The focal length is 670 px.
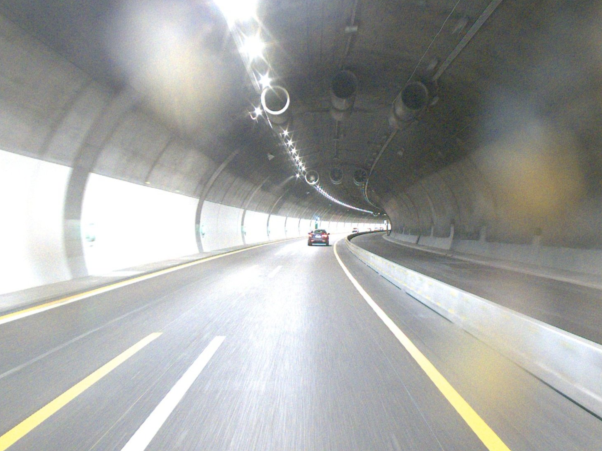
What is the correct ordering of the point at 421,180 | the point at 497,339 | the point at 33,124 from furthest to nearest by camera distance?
the point at 421,180
the point at 33,124
the point at 497,339

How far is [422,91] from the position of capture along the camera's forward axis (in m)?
29.2

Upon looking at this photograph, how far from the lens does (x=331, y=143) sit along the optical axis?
55.2 meters

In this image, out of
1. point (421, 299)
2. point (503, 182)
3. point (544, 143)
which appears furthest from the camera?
point (503, 182)

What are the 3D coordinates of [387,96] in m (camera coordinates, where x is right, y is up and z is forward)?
(4.38, 6.27, 34.03)

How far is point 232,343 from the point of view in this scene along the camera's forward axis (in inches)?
346

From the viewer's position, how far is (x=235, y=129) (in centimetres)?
3434

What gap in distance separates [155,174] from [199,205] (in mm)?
11862

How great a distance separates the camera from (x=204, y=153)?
33260 mm

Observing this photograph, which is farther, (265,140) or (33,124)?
(265,140)

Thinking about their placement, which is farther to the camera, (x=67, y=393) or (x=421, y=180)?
(x=421, y=180)

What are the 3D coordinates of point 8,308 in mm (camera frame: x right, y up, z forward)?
(-5164, -1394, 11940)

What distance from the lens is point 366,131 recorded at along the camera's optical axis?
46.9 meters

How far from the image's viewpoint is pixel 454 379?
6721 mm

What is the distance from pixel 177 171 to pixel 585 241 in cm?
1759

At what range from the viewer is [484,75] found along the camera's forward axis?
80.9ft

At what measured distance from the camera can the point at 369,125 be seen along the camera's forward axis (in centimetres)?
4448

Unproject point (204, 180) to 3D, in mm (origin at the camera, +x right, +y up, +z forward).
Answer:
(-5382, 2386, 37490)

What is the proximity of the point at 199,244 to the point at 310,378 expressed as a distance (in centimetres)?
3337

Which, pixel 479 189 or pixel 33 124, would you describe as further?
pixel 479 189

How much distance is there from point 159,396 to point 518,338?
14.2ft

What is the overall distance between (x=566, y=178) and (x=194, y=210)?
816 inches

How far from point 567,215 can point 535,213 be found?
383 cm
